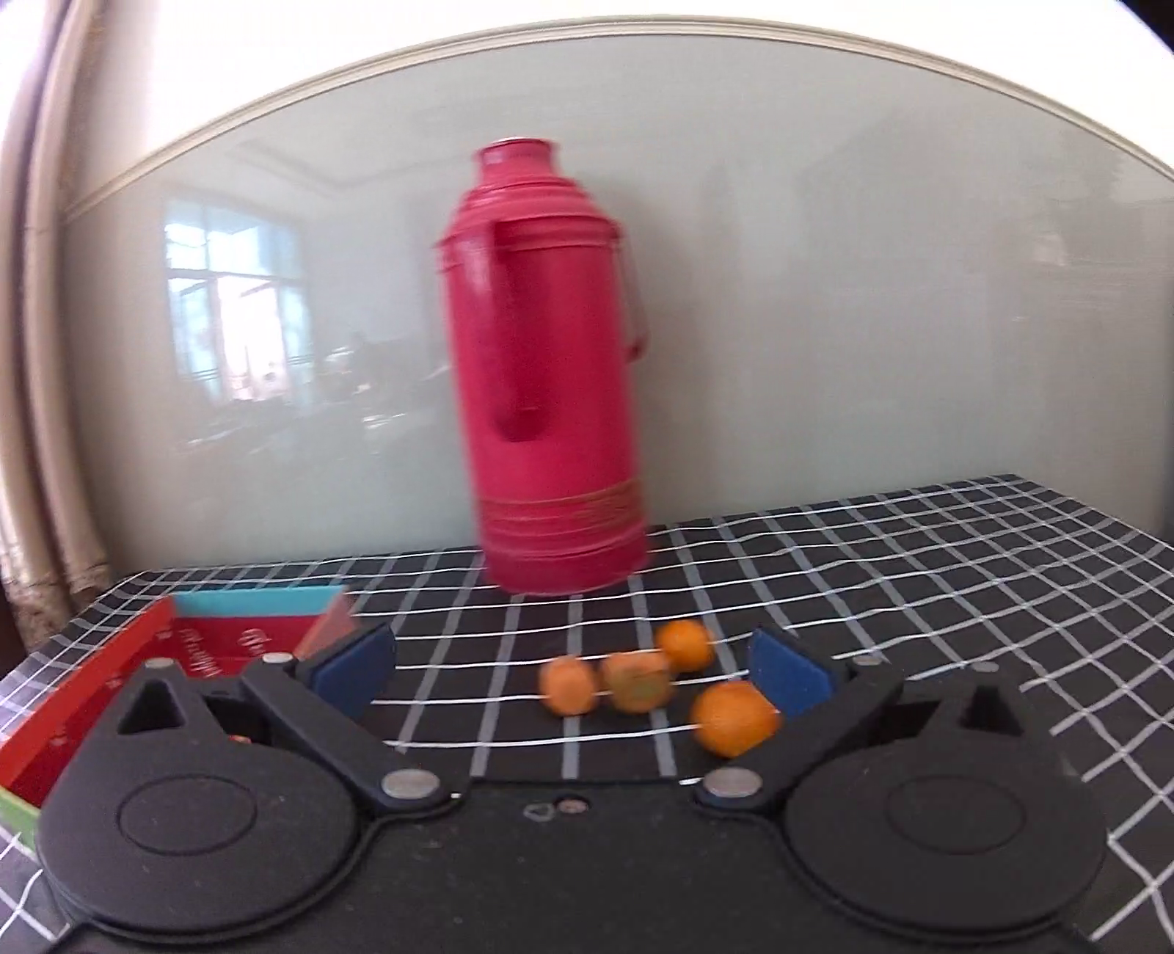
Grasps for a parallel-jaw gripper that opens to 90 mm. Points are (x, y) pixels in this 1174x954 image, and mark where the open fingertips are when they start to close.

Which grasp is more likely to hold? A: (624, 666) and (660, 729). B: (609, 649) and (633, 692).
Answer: A

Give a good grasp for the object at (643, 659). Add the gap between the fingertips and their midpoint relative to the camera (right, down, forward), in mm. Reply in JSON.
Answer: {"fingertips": [[591, 700], [685, 692]], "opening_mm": 51, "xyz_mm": [35, 106, 279]}

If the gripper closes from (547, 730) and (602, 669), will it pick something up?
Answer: Yes

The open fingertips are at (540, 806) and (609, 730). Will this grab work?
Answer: No

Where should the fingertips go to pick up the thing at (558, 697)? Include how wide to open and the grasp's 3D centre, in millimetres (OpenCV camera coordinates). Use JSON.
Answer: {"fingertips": [[519, 730], [607, 664]], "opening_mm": 72, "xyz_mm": [-4, 109, 290]}

